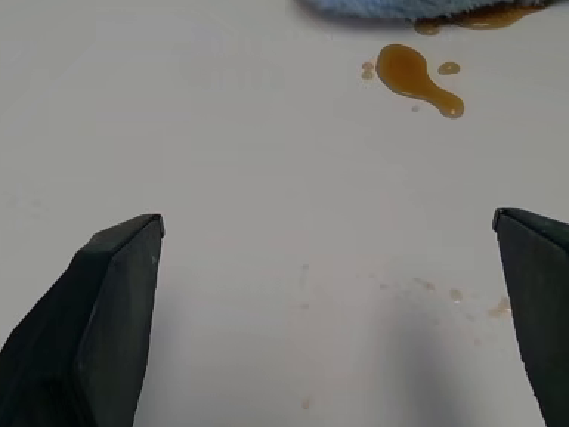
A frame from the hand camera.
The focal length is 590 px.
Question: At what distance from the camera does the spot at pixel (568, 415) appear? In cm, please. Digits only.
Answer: 9.1

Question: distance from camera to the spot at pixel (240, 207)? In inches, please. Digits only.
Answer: 8.0

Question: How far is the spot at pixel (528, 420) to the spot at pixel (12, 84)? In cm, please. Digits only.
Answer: 22.8

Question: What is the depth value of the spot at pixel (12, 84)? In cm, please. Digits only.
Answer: 24.4

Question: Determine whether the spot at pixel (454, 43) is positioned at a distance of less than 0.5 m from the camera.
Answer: Yep

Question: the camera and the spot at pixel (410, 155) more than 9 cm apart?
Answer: Yep

